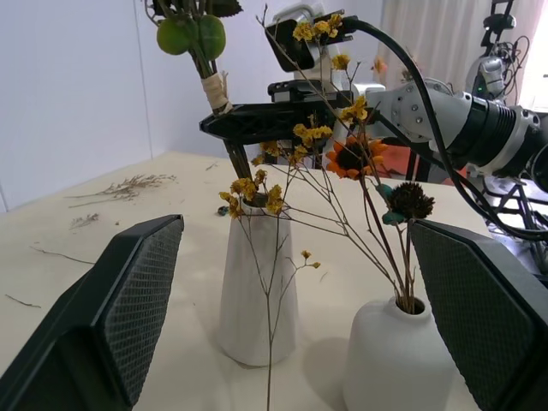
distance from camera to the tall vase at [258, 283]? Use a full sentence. In camera coordinates, the tall vase at [258, 283] has a depth of 26.7 centimetres.
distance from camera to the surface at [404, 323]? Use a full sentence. In camera coordinates, the surface at [404, 323] has a depth of 21.8 centimetres.
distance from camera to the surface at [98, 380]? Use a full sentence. In camera coordinates, the surface at [98, 380] has a depth of 6.2 centimetres.
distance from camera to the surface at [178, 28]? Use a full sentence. In camera coordinates, the surface at [178, 28] has a depth of 21.2 centimetres.
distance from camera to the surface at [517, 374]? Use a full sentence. In camera coordinates, the surface at [517, 374] has a depth of 6.0 centimetres.
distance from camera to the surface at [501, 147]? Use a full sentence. In camera coordinates, the surface at [501, 147] has a depth of 28.9 centimetres.
